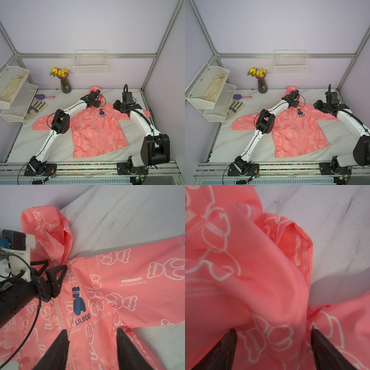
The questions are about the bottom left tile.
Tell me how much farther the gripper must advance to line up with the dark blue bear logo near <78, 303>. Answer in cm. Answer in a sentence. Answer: The along-axis distance from the fingertips to the dark blue bear logo near <78, 303> works out to 15.2 centimetres.
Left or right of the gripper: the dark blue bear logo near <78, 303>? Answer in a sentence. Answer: Measured against the claw, the dark blue bear logo near <78, 303> lies left.
